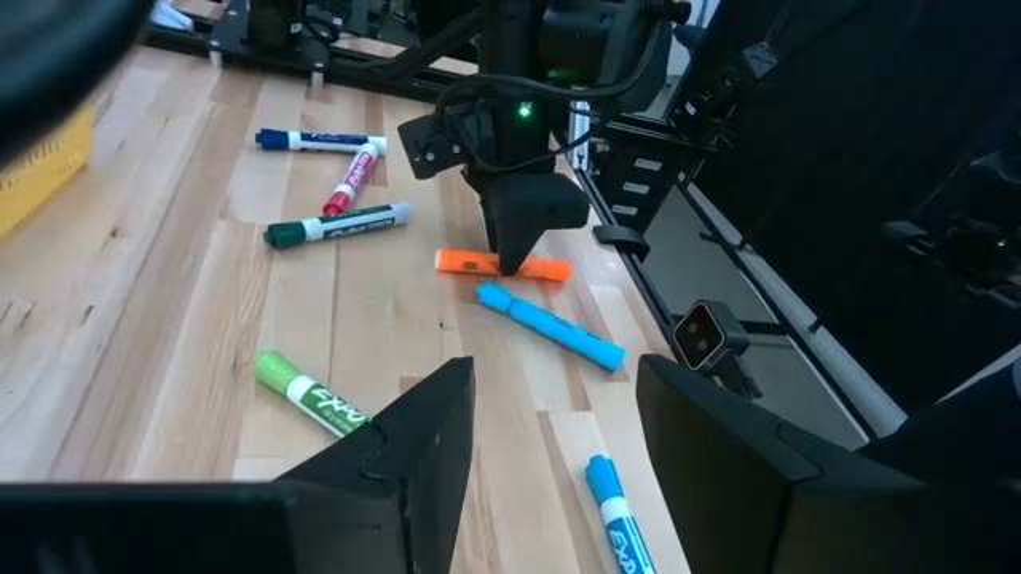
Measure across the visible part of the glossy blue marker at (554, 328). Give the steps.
Actual size: about 12.2 cm
Edge pixels: (478, 290), (620, 361)
Size in pixels = sqrt((620 - 478)^2 + (361 - 290)^2) = 159 px
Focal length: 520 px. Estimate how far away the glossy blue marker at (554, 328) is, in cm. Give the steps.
Depth = focal length * actual size / size in pixels = 520 * 12.2 / 159 = 39.9 cm
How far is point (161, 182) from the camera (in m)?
0.404
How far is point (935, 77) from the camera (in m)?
1.699
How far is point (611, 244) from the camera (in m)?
0.539
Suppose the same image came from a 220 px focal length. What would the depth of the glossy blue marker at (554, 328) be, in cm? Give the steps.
Depth = focal length * actual size / size in pixels = 220 * 12.2 / 159 = 16.9 cm
